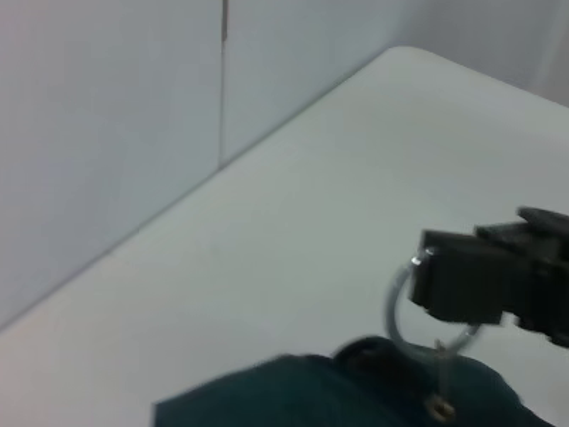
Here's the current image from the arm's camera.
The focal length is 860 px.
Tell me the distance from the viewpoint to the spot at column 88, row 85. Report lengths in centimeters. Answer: 46.3 centimeters
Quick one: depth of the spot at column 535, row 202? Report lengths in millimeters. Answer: 638 millimeters
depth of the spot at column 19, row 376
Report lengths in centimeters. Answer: 47.8 centimeters
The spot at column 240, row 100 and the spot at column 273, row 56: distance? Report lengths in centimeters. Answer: 4.0 centimeters
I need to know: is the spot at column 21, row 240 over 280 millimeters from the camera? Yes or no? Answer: yes
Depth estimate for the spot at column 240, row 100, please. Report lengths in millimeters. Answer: 601 millimeters
